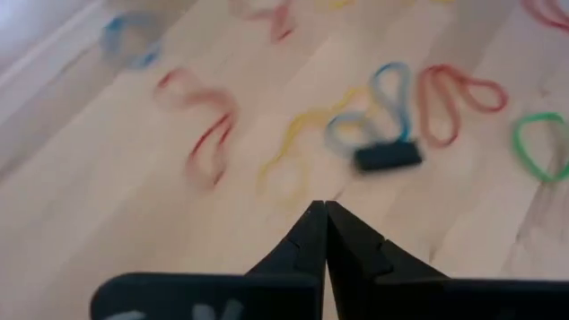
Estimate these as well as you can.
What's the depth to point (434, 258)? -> The camera is 0.228 metres from point (434, 258).
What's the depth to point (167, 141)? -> The camera is 0.262 metres from point (167, 141).
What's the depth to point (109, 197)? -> The camera is 0.245 metres from point (109, 197).
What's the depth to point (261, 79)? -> The camera is 0.283 metres from point (261, 79).
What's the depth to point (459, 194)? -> The camera is 0.245 metres from point (459, 194).
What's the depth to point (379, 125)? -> The camera is 0.266 metres from point (379, 125).
